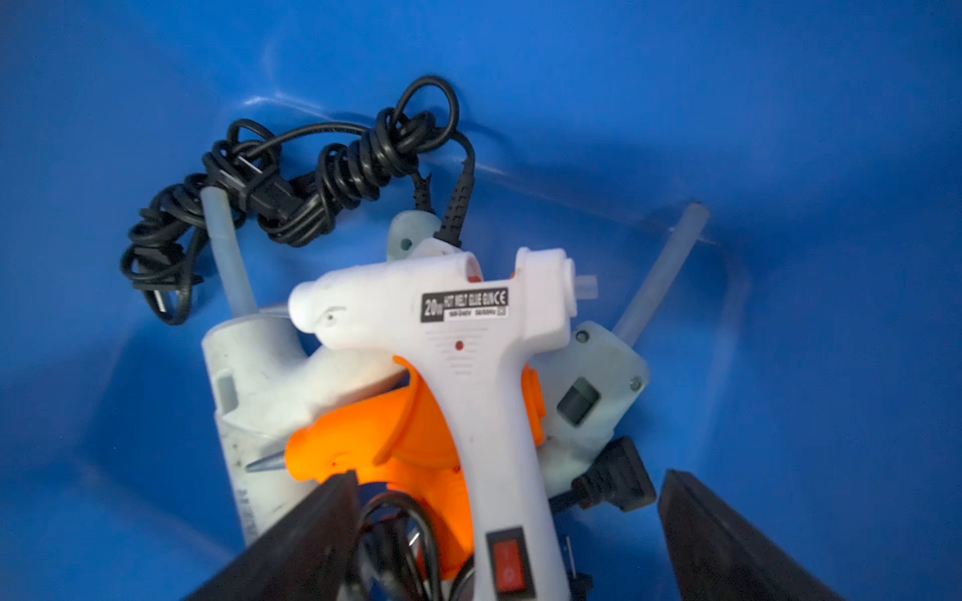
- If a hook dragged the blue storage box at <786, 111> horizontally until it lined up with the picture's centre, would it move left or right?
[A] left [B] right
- [A] left
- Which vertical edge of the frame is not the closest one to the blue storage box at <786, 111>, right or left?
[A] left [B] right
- [A] left
